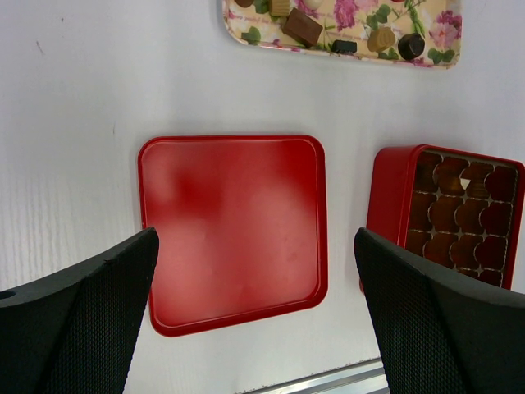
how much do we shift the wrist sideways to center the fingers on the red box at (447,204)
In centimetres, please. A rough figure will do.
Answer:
About 21cm right.
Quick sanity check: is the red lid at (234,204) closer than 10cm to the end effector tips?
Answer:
No
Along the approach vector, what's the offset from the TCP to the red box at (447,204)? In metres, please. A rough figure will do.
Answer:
It's 0.14m.
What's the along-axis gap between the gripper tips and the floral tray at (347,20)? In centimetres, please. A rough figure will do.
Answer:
28cm ahead.
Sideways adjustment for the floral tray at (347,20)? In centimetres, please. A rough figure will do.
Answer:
It comes to 10cm right.
